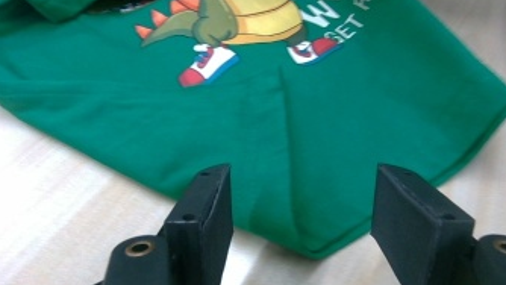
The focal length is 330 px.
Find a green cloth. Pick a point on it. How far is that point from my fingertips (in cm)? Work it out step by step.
Where the fingertips would meet: pixel (304, 187), depth ≈ 11.4 cm
Green cloth: pixel (390, 97), depth ≈ 18.5 cm
Forward = object depth − fingertip depth = 18.5 − 11.4 = 7.1 cm
Right of the fingertips ≈ 5.4 cm
Down from the fingertips ≈ -4.6 cm
Total distance = √(forward² + right² + down²) = √(7.1² + 5.4² + (-4.6)²) = 10.0 cm
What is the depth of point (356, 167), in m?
0.158
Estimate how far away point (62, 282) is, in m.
0.126
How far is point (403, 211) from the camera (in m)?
0.081
